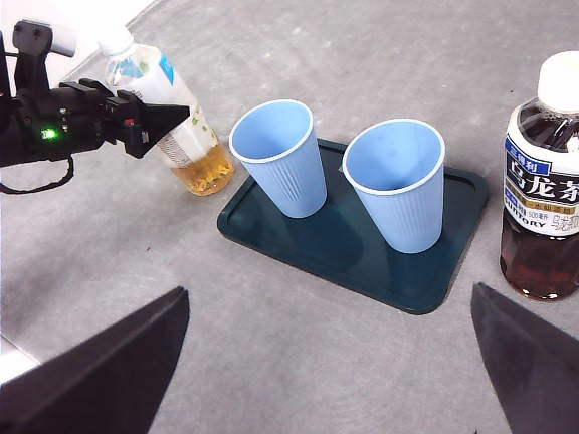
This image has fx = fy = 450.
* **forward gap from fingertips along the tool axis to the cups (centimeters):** 28.7
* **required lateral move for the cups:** left
